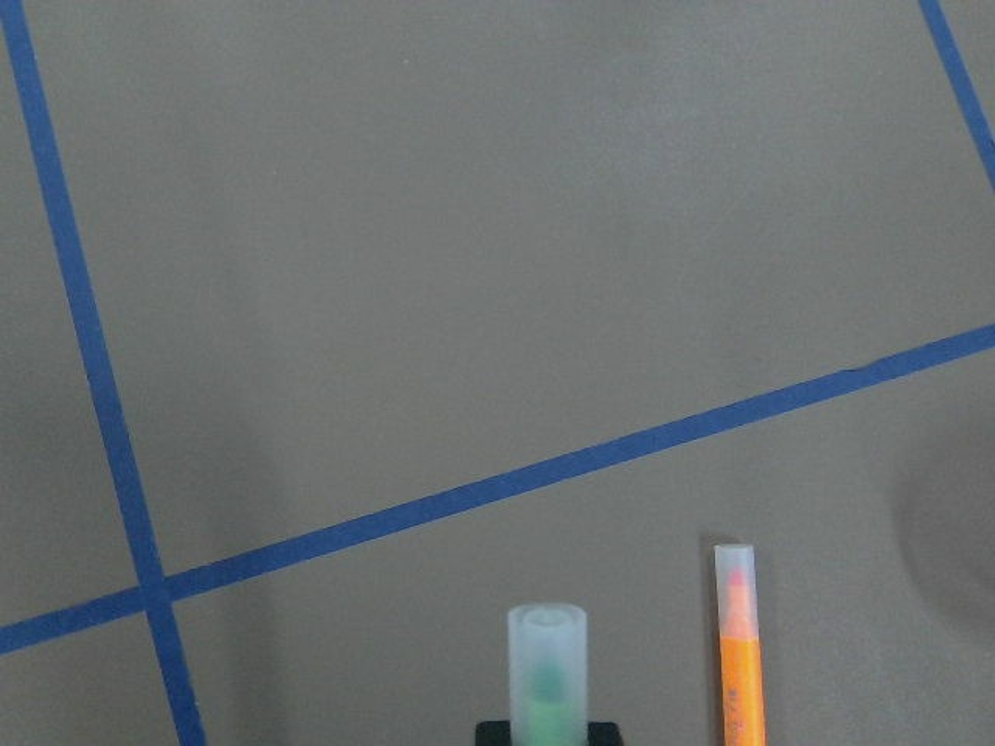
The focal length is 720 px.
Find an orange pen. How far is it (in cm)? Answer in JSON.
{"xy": [734, 558], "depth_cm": 29.5}
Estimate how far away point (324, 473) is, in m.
0.29
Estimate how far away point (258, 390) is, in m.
0.30
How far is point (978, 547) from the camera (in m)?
0.31
